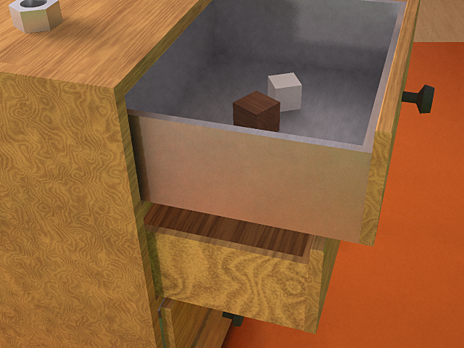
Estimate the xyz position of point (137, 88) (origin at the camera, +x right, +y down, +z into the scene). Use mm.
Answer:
(-91, -82, 572)

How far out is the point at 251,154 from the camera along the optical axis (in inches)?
18.77

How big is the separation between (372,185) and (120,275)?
270mm

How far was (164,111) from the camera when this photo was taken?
2.121ft

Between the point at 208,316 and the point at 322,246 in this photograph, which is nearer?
the point at 322,246

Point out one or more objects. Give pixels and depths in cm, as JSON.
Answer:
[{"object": "block", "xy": [285, 90], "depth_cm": 64.4}]

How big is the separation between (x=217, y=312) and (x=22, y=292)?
0.895 feet

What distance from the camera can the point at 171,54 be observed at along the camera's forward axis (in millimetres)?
637

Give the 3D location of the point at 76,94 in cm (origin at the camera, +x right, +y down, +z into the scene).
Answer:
(-12.1, -6.2, 46.6)

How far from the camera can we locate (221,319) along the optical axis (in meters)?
0.854

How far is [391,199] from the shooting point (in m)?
1.161

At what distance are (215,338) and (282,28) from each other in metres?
0.432

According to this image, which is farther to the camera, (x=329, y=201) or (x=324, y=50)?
(x=324, y=50)

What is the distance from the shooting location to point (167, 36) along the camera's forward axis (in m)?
0.532

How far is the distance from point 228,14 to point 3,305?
0.438 metres

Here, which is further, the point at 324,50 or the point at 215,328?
the point at 215,328

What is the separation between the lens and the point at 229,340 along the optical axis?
0.908 meters

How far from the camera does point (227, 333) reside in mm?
919
